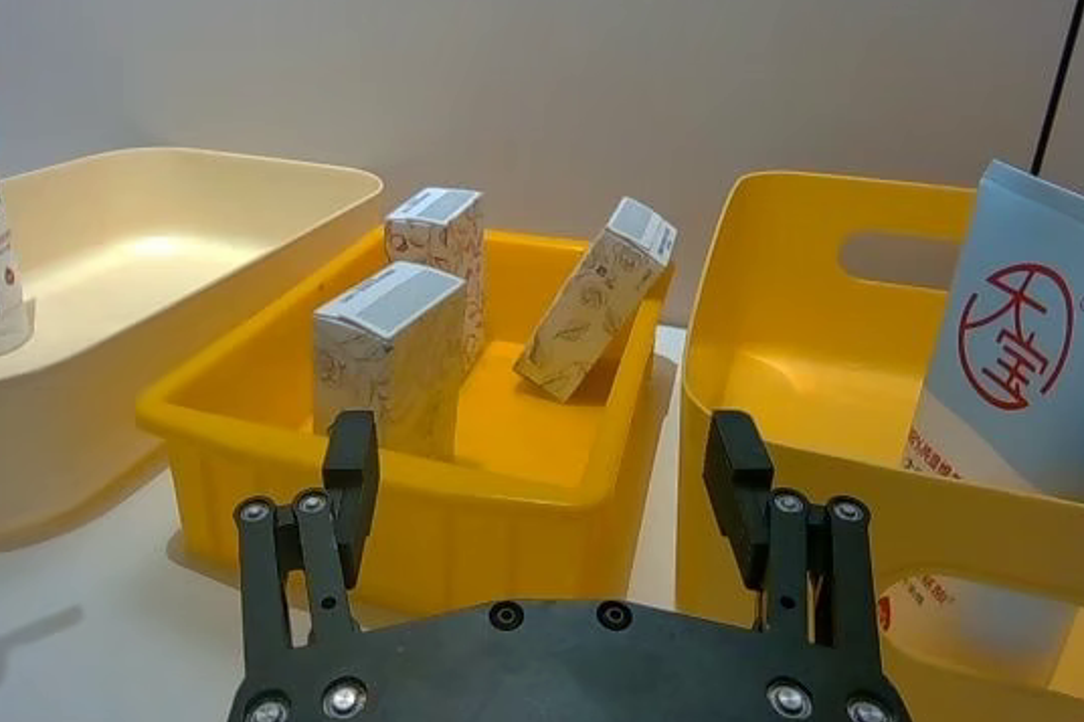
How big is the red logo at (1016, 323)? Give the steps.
True size ~ 3.7 cm
Endpoints: (1016, 265), (1016, 409)
Size in pixels = 409 - 265 = 144 px
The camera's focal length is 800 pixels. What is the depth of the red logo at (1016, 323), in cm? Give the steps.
Depth = focal length * true size / size in pixels = 800 * 3.7 / 144 = 20.6 cm
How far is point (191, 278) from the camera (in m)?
0.586
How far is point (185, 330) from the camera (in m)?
0.369
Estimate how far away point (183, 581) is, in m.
0.309
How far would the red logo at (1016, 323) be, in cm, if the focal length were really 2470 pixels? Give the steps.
Depth = focal length * true size / size in pixels = 2470 * 3.7 / 144 = 63.5 cm
